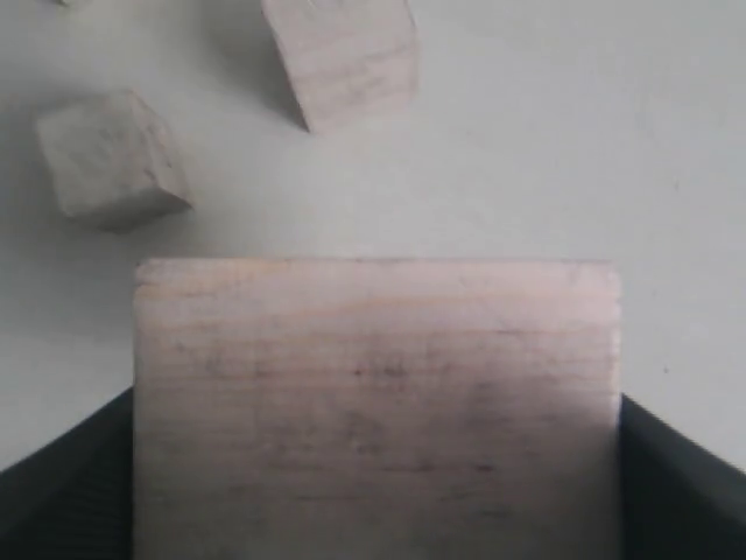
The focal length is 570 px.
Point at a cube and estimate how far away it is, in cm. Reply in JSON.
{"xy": [110, 151], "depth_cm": 22.5}
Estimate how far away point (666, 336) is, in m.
0.249
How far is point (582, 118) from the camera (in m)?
0.256
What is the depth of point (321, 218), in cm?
25.6
